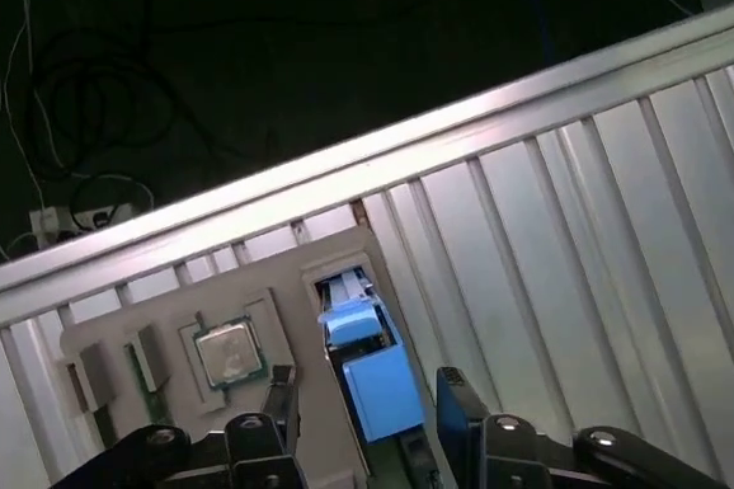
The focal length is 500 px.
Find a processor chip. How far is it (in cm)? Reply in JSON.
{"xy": [227, 348], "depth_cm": 30.0}
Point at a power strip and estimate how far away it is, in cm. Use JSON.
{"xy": [55, 227], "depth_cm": 109.2}
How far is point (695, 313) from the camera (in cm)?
32.3
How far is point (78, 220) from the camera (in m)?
1.112
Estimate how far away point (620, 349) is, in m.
0.322
